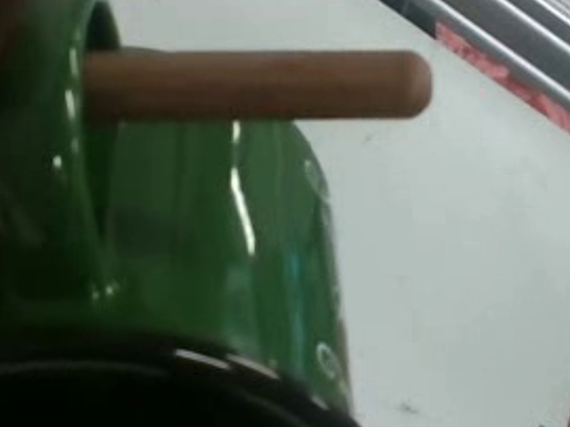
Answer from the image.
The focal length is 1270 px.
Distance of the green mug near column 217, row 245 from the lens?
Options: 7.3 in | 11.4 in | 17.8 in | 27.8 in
7.3 in
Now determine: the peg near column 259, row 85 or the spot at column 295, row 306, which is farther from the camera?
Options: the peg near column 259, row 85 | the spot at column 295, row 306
the spot at column 295, row 306
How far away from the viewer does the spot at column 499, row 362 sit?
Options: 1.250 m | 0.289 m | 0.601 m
0.601 m
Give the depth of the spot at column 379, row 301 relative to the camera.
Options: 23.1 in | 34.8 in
23.1 in
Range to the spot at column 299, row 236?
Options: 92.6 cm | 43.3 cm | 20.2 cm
20.2 cm
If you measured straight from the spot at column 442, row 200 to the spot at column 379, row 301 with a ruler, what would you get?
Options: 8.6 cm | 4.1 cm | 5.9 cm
8.6 cm
